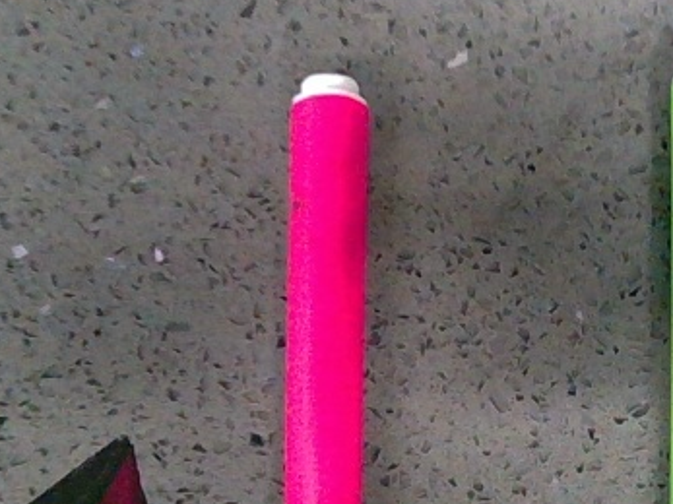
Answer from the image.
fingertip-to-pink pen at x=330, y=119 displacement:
Left by 1.8 cm, up by 2.3 cm, forward by 7.3 cm.
